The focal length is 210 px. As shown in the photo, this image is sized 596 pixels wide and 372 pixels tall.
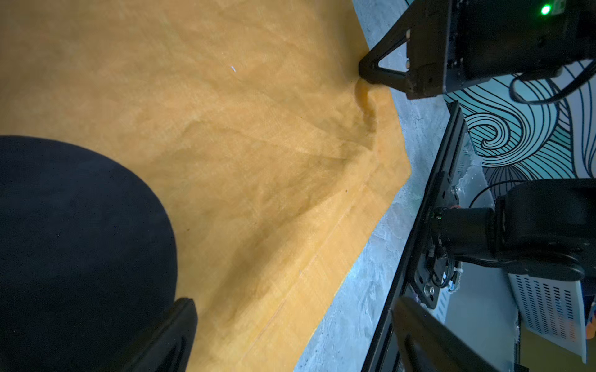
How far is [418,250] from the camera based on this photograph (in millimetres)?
272

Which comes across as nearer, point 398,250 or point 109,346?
point 109,346

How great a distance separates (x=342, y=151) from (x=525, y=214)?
8.22 inches

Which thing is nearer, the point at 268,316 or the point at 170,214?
the point at 170,214

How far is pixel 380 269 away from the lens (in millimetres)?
236

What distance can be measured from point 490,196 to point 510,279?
0.634 ft

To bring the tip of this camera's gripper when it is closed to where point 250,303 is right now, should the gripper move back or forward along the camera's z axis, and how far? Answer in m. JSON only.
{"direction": "forward", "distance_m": 0.046}

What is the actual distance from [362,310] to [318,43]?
254mm

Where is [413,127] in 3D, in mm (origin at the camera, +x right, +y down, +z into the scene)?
(185, -87, 327)

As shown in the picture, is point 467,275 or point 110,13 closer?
point 110,13

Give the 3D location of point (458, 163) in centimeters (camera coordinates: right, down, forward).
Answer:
(31.6, -4.2, 40.3)

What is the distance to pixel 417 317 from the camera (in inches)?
3.06

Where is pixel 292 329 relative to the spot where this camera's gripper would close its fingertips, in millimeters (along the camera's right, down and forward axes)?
(-2, 52, 65)

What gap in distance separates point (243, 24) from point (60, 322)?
201 millimetres

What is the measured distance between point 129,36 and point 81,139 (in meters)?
0.06

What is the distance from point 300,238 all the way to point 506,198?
260 millimetres

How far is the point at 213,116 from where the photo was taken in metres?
0.14

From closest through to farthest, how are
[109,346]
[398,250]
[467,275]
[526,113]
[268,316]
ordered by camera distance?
[109,346]
[268,316]
[398,250]
[467,275]
[526,113]

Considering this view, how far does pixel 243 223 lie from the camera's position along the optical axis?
0.14 m

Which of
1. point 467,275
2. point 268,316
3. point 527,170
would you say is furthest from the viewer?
point 527,170

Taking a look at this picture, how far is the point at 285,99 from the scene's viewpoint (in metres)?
0.18

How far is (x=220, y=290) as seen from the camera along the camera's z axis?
0.433 feet

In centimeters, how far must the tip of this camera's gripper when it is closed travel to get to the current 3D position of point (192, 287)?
6.7

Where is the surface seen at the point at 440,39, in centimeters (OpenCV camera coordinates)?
(10.0, -9.5, 14.2)

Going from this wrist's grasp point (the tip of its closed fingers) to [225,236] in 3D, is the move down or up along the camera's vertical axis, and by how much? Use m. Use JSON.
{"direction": "up", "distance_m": 0.020}

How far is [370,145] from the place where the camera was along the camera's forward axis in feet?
0.78

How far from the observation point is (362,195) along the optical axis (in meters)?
0.23
